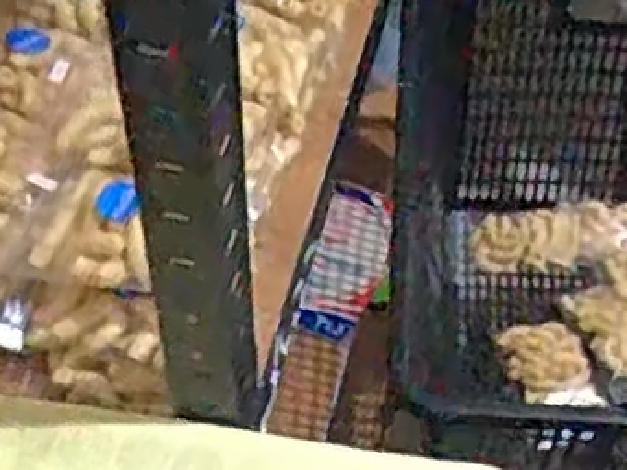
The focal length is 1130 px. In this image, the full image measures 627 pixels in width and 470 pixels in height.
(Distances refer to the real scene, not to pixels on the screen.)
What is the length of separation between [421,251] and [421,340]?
11.3cm

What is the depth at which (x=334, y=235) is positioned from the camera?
119.4 centimetres

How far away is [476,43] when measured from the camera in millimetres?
1131

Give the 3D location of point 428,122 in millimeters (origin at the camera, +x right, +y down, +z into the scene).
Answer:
(119, -115, 1177)

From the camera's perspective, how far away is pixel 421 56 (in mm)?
1143

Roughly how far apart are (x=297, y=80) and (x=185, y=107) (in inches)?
11.50

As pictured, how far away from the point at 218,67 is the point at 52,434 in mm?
244

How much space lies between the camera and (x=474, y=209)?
1.201 metres

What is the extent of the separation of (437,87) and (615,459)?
41.1 centimetres

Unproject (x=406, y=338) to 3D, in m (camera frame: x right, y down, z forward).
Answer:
(0.093, 0.103, 1.119)

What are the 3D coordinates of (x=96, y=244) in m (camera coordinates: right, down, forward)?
(-0.117, 0.006, 0.631)

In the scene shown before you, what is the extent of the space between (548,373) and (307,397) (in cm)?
23.4

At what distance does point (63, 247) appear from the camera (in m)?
0.635

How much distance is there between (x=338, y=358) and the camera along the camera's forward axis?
3.642 feet

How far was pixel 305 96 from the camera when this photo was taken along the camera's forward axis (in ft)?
2.617

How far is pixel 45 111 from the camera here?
2.401 feet

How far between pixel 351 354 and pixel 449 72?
11.79 inches

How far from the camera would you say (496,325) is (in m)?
1.118
